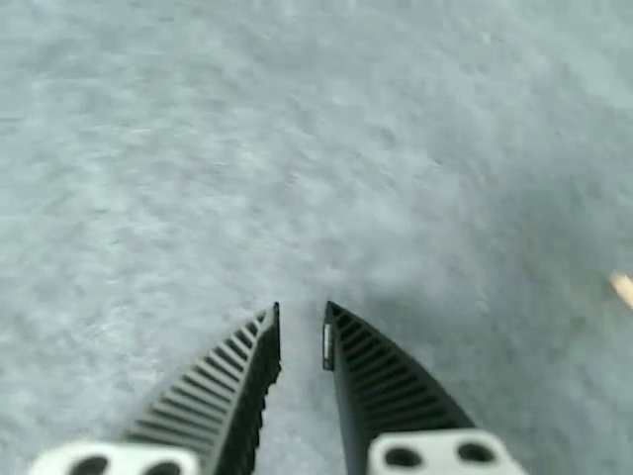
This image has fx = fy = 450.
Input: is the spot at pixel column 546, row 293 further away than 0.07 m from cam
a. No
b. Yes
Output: b.
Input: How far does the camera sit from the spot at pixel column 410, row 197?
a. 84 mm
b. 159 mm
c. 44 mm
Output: b.
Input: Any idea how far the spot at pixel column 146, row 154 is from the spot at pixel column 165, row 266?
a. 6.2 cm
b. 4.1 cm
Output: b.
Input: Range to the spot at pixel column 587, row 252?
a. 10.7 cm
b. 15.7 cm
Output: b.
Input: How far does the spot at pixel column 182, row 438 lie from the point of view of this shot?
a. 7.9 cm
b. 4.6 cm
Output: a.
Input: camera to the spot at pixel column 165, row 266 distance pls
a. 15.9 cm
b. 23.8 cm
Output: a.
